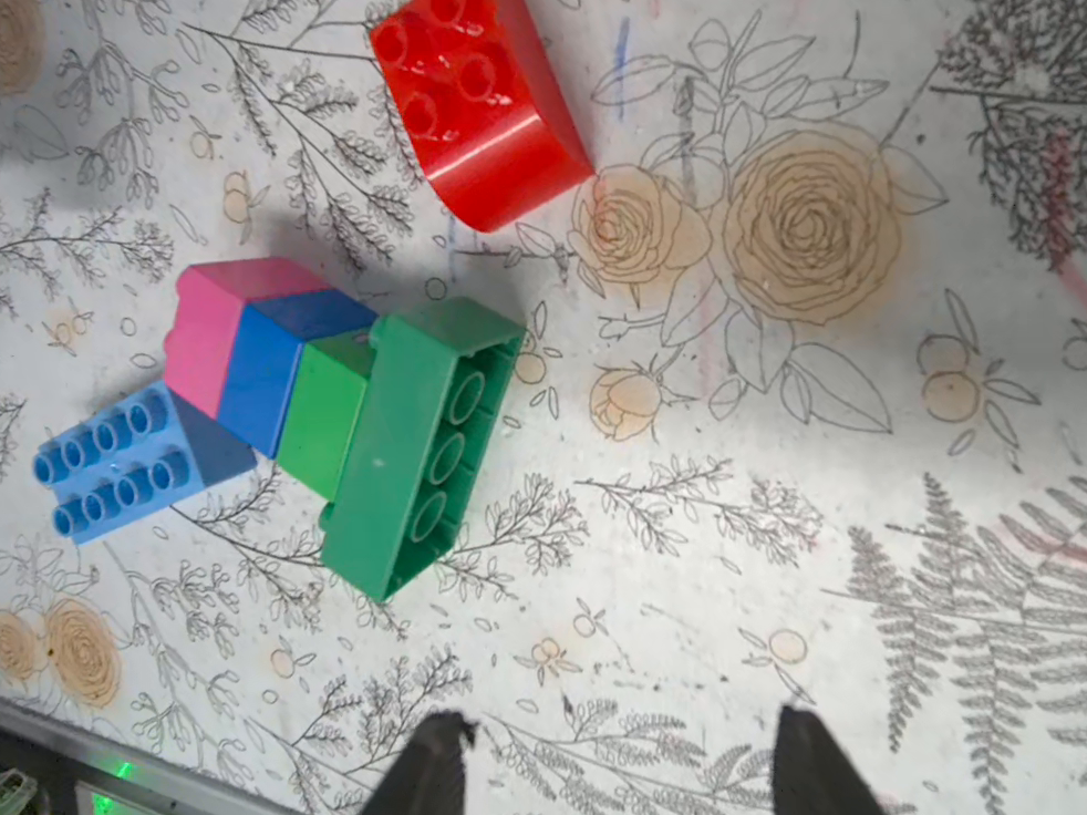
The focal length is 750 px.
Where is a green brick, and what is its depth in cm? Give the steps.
Location: (335, 358)
Endpoints: (303, 481), (344, 334)
Size in pixels = √((344 − 303)² + (481 − 334)²) = 153 px
Real size ≈ 3.4 cm
Depth = focal length × real size ÷ size in pixels = 750 × 3.4 ÷ 153 = 16.7 cm
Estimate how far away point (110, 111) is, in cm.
22.7
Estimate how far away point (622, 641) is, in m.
0.19
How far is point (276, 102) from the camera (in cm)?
20.5
